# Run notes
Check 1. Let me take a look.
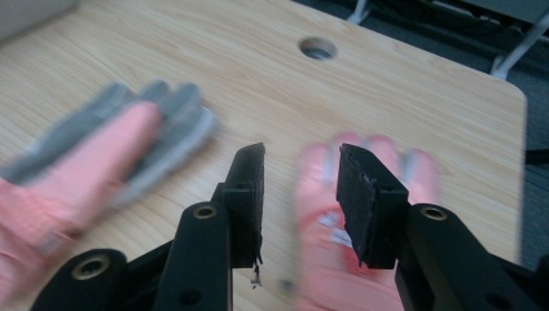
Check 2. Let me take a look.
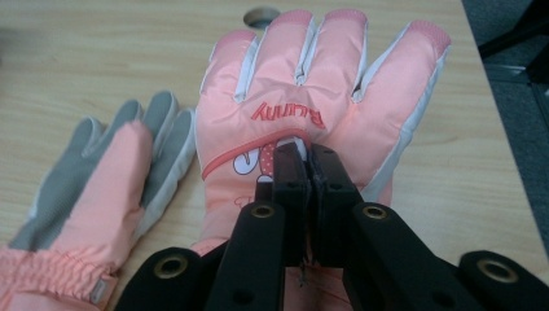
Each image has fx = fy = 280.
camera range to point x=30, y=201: 237 mm
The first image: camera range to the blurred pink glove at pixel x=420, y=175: 207 mm
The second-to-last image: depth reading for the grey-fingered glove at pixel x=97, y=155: 192 mm
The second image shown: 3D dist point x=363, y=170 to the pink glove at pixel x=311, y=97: 39 mm
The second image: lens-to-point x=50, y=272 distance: 168 mm
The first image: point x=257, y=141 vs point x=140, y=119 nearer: point x=140, y=119
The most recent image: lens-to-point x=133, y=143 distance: 198 mm
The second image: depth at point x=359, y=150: 119 mm
